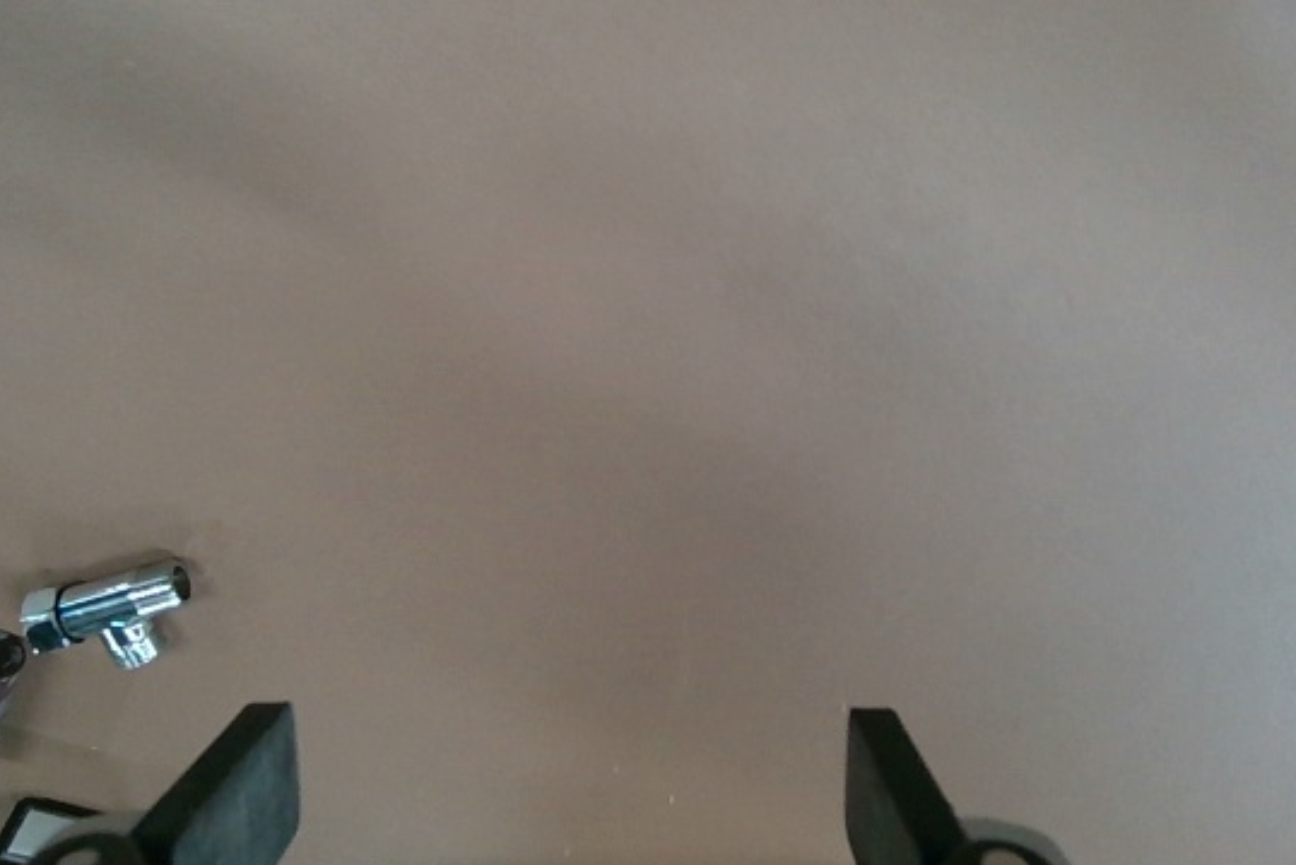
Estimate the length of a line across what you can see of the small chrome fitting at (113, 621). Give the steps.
Real size ≈ 5.9 cm
Edge pixels: (29, 644), (185, 603)
Apparent size = √((185 - 29)² + (644 - 603)²) = 161 px
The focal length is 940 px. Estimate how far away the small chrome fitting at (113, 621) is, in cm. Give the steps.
Distance = focal length × real size / apparent size = 940 × 5.9 / 161 = 34.4 cm
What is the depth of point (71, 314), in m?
0.332
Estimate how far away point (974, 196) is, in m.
0.357
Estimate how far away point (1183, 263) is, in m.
0.379
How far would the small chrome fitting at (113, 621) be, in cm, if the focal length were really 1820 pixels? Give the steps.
Distance = focal length × real size / apparent size = 1820 × 5.9 / 161 = 66.7 cm
